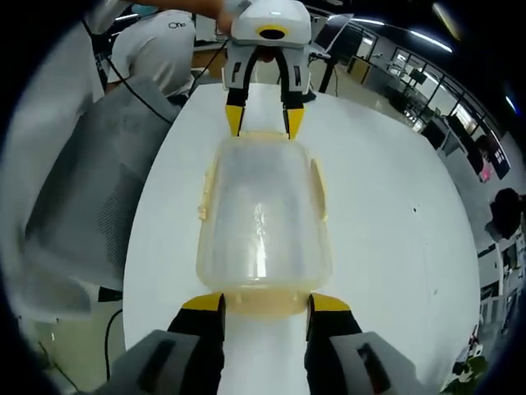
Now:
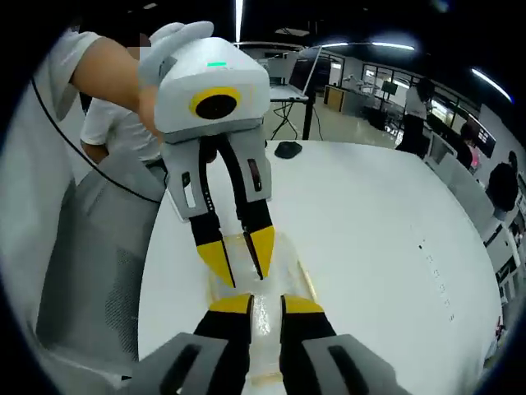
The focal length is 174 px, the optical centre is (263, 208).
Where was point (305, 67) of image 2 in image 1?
[331, 31]
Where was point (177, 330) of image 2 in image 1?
[172, 234]
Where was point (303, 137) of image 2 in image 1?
[319, 90]
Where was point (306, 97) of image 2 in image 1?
[328, 55]
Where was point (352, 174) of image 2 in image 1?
[361, 130]
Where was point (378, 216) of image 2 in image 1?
[379, 170]
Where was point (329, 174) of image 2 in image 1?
[339, 124]
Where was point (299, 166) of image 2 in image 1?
[312, 111]
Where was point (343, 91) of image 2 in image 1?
[369, 66]
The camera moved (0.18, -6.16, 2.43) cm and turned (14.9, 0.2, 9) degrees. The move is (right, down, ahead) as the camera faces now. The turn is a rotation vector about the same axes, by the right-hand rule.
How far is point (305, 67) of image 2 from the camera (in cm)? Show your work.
Match in image 1: (331, 31)
Lens distortion: too large to triangulate
Depth by eye ≈ 54.4 cm
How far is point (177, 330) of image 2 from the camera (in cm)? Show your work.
Match in image 1: (172, 234)
Lens distortion: too large to triangulate
Depth by eye ≈ 18.2 cm
